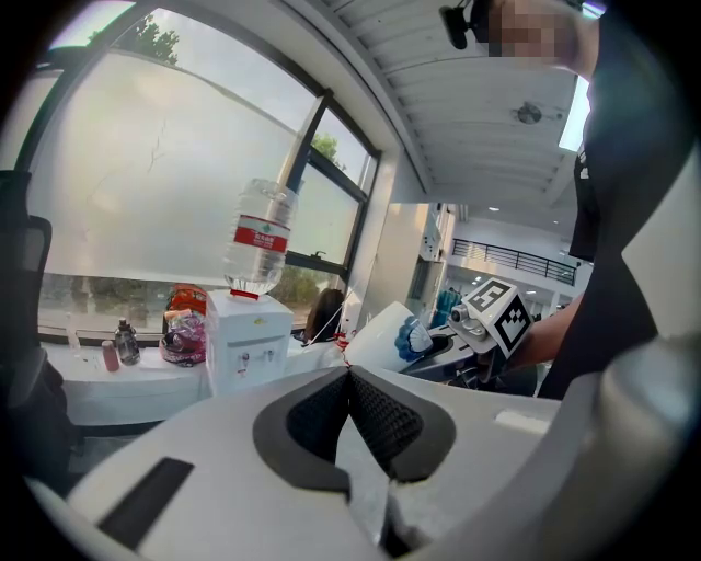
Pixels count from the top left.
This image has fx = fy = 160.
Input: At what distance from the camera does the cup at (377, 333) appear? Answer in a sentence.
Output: The cup at (377, 333) sits 186 mm from the camera.
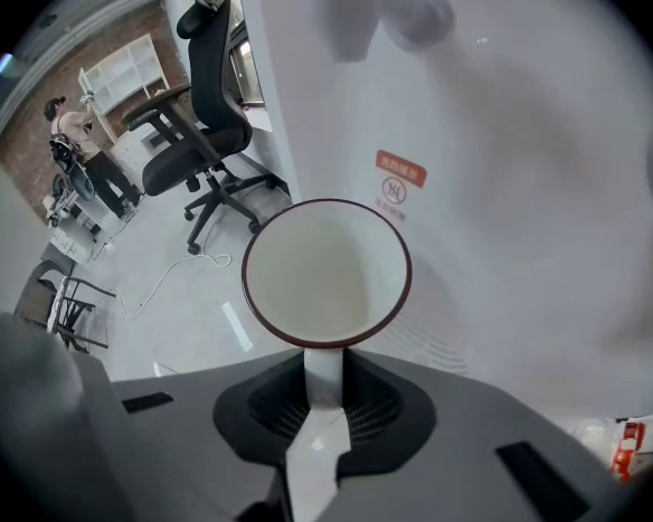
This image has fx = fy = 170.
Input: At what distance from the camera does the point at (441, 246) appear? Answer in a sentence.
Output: The point at (441, 246) sits 92 mm from the camera.
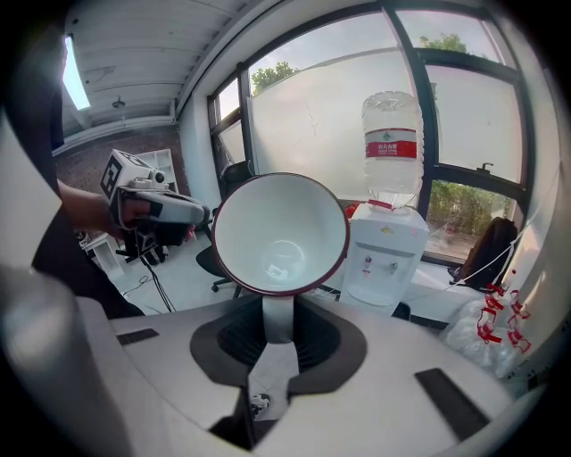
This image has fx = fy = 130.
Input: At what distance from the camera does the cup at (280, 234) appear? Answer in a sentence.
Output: The cup at (280, 234) sits 106 mm from the camera.
